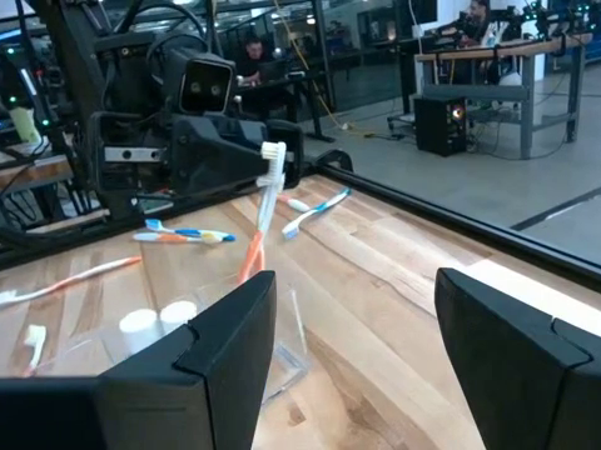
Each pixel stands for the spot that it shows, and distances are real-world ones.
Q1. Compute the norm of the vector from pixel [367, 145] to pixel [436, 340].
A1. 415.4 cm

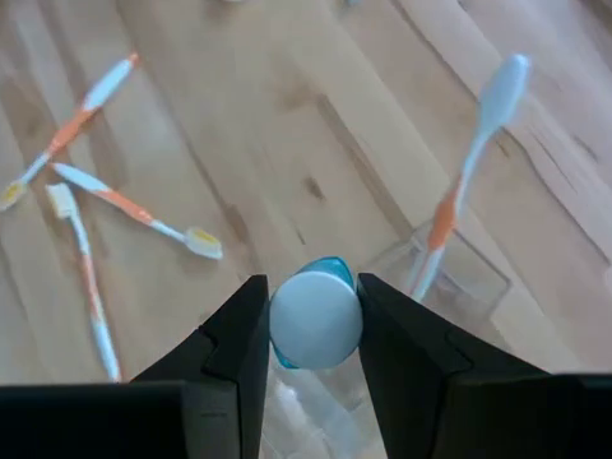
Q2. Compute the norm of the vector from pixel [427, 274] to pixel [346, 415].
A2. 11.4 cm

